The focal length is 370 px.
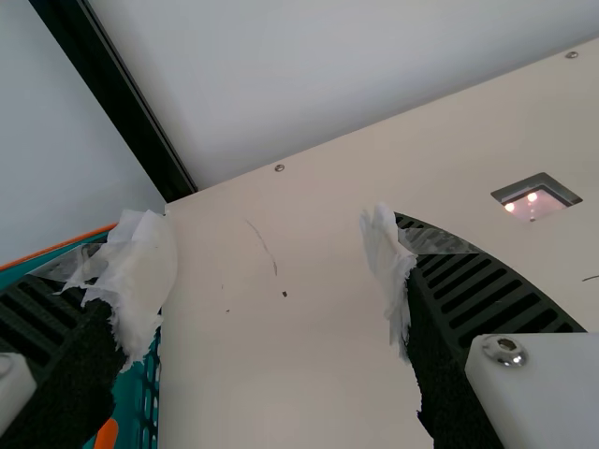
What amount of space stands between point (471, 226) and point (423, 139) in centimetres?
14.9

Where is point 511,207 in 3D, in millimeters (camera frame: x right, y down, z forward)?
(204, -11, 349)

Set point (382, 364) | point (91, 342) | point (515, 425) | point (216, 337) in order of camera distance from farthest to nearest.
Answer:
point (216, 337) > point (382, 364) > point (91, 342) > point (515, 425)

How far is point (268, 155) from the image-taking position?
0.542 metres

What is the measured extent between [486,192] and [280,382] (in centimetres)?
27.0

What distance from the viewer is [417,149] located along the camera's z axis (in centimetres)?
44.0

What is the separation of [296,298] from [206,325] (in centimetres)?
8.9

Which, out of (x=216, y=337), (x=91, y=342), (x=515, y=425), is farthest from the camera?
(x=216, y=337)

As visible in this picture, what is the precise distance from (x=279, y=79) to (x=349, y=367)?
36.7cm

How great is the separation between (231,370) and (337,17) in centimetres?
42.3

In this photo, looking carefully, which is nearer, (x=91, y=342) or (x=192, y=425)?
(x=91, y=342)

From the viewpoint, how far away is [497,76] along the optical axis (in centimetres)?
54.8

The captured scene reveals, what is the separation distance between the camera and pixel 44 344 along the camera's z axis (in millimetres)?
76

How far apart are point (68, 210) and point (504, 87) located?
63.2 cm

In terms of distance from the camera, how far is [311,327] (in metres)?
0.315

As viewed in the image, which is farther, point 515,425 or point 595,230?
point 595,230

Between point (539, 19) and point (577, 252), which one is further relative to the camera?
point (539, 19)

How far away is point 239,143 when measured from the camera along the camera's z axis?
1.715ft

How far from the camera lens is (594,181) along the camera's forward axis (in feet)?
1.131

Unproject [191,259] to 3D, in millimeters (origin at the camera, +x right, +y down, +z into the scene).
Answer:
(-121, 46, 408)

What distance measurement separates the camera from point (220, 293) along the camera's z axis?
0.365 m

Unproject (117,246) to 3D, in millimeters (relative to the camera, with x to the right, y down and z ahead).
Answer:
(-53, 8, 106)

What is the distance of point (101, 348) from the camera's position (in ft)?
0.285
